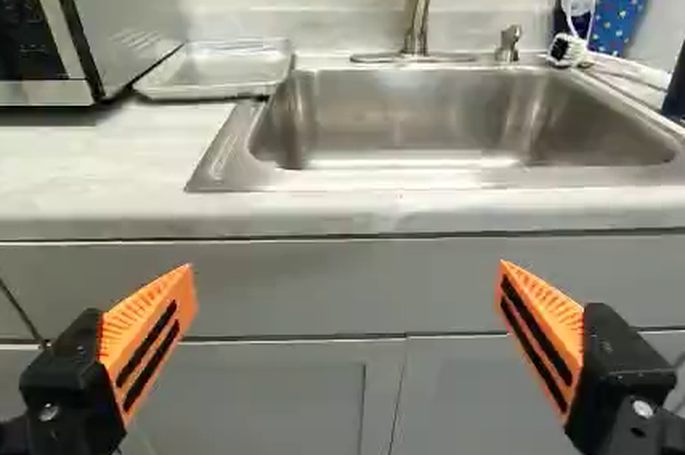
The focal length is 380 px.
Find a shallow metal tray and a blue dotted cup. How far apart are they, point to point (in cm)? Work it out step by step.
Shallow metal tray: pixel (204, 68), depth ≈ 71.7 cm
Blue dotted cup: pixel (621, 7), depth ≈ 68.0 cm
Gap in the image plane ≈ 76.7 cm
Depth gap = 71.7 − 68.0 = 3.7 cm
Total distance = √(gap in the image plane² + depth gap²) = √(76.7² + 3.7²) = 76.8 cm
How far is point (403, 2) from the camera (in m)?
0.834
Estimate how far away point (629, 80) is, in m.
0.657
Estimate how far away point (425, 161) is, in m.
0.797
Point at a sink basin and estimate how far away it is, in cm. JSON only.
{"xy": [482, 124], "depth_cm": 79.6}
